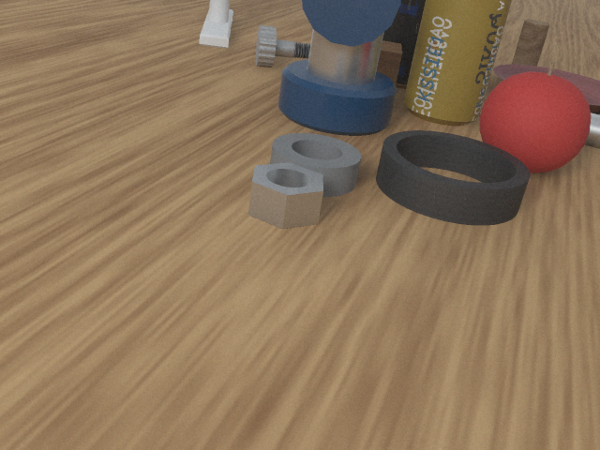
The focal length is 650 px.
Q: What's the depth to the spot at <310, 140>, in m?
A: 0.415 metres
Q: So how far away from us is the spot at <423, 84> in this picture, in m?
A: 0.538 metres
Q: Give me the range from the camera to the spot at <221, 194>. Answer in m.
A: 0.371 metres
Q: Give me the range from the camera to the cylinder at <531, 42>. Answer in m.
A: 0.776 metres
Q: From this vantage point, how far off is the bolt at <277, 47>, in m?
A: 0.621 metres
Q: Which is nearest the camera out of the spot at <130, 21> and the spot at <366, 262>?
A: The spot at <366, 262>
